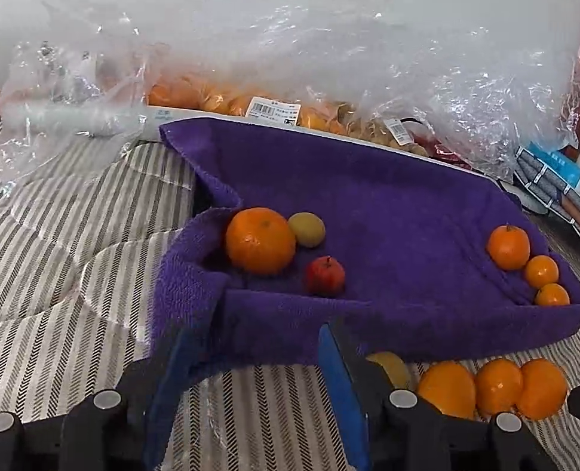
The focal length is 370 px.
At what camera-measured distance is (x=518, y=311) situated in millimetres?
199

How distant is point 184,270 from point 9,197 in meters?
0.183

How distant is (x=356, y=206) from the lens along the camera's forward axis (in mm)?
306

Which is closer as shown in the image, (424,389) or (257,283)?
(424,389)

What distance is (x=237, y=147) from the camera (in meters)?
0.300

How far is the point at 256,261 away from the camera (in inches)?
7.91

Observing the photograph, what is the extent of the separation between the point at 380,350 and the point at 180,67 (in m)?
0.390

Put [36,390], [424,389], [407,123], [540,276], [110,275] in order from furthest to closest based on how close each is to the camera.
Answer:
[407,123] → [540,276] → [110,275] → [424,389] → [36,390]

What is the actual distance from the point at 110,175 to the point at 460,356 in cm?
28.7

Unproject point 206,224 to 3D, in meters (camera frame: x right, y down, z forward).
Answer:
(-0.045, -0.006, 0.195)

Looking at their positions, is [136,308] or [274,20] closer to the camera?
[136,308]

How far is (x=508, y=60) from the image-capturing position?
36.6cm

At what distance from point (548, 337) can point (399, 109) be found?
1.009ft

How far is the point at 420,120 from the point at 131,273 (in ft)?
1.202

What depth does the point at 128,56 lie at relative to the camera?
0.239 metres

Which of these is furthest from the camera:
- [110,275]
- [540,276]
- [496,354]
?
[540,276]

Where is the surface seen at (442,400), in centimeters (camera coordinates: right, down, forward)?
(7.4, 7.8, 15.2)

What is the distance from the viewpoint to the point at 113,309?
17.3 cm

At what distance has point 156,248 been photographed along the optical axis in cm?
21.8

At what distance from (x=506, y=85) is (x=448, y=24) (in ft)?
0.466

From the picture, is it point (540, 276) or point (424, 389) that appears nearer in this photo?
point (424, 389)

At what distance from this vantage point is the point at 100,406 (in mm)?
68

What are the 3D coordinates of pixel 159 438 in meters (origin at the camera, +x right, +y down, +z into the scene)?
(-0.029, 0.047, 0.071)
